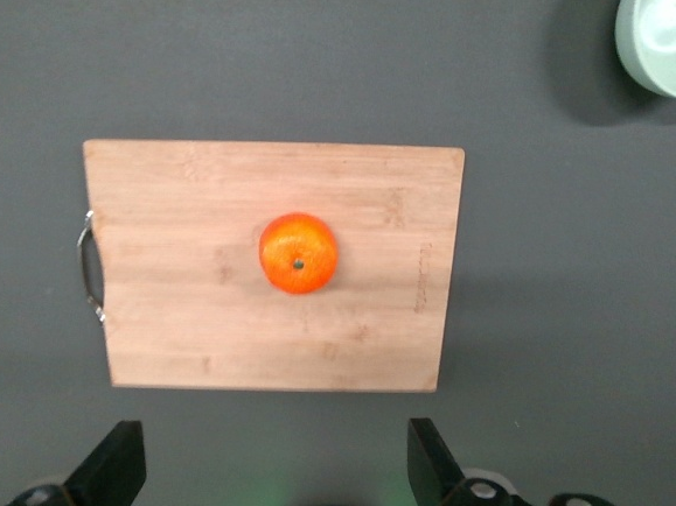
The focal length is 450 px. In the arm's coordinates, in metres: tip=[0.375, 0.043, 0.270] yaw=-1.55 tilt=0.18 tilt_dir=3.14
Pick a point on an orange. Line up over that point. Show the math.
Orange: at (299, 253)
Going straight down, the gripper lands at: (294, 283)
Gap right in the picture: about 0.006 m
Gap up in the picture: about 0.026 m
Picture right, in the arm's axes = (cos(yaw), sin(yaw)) = (cos(-1.55), sin(-1.55)) = (0.021, -1.000)
Picture up, in the arm's axes = (-sin(yaw), cos(yaw)) = (1.000, 0.021)
Move = gap right * picture right + gap up * picture up = 0.006 * (0.021, -1.000) + 0.026 * (1.000, 0.021) = (0.026, -0.005) m
Goal = tip + move = (0.375, 0.043) + (0.026, -0.005) = (0.401, 0.038) m
Distance to move = sqrt(0.026^2 + (-0.005)^2) = 0.026 m
Lined up before the move (within 0.02 m)? 0.026 >= 0.02, so no
